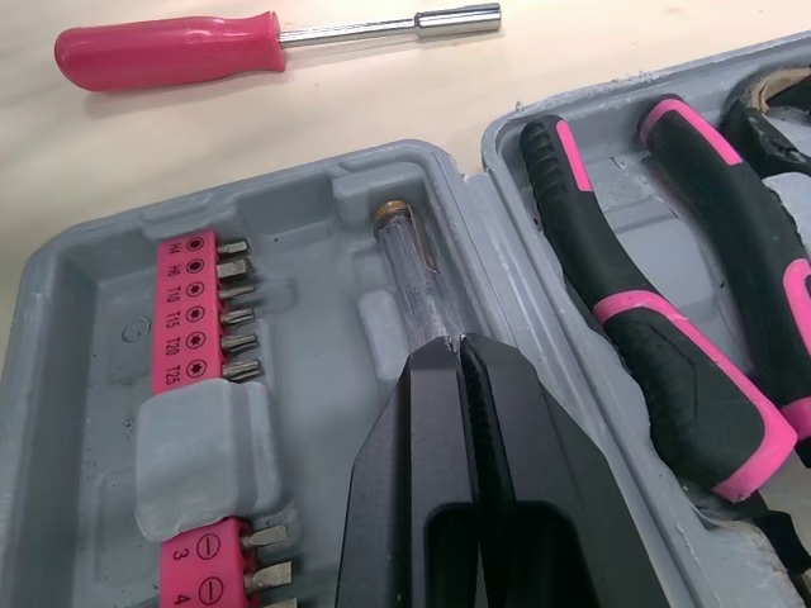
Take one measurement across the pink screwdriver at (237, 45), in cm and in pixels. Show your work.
True size ≈ 17.8 cm
Edge pixels: (57, 63), (499, 19)
Size in the image = sqrt((499 - 57)^2 + (63 - 19)^2) = 444 px
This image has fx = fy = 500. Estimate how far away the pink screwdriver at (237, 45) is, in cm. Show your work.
Distance from the camera = focal length * true size / size in the image = 500 * 17.8 / 444 = 20.0 cm
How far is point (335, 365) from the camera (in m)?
0.123
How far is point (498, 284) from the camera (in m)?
0.116
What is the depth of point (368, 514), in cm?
6.1
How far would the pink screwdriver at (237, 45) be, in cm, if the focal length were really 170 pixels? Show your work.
Distance from the camera = focal length * true size / size in the image = 170 * 17.8 / 444 = 6.8 cm
